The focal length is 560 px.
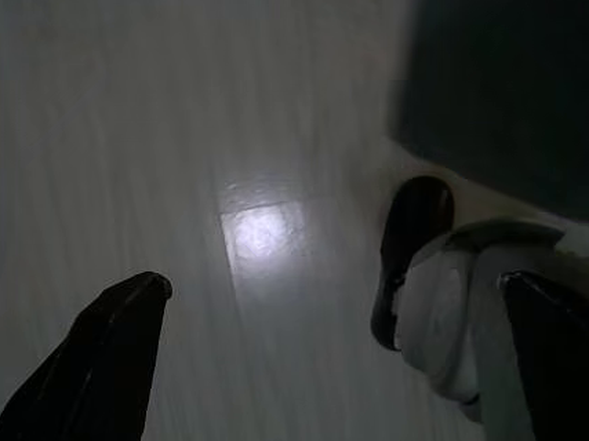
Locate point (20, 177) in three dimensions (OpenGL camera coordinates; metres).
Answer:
(-0.315, 0.050, -0.648)

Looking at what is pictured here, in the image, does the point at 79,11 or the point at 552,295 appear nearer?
the point at 552,295

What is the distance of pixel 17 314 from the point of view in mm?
646

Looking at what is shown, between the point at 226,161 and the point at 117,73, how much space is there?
15.9 centimetres

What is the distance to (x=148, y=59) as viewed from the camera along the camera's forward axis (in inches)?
24.80

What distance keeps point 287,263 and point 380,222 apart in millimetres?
111

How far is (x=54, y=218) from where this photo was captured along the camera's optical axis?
647 millimetres

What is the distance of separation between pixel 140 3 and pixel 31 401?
62.2 centimetres

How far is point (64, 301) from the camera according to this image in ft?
2.140

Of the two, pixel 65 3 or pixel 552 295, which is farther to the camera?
pixel 65 3

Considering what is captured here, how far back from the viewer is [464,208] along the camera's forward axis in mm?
577

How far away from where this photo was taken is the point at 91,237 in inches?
25.59

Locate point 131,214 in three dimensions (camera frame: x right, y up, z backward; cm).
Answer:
(-18.5, 0.7, -64.2)

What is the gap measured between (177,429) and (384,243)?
31.0 cm

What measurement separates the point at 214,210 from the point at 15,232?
0.230 m

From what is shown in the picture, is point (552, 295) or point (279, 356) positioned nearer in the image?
point (552, 295)

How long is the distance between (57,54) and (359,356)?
47.9 centimetres

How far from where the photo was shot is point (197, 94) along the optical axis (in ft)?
2.056

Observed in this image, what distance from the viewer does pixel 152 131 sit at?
635 millimetres

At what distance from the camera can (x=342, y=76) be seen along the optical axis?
590 mm

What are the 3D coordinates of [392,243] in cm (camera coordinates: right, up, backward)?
(9.9, -2.3, -56.6)
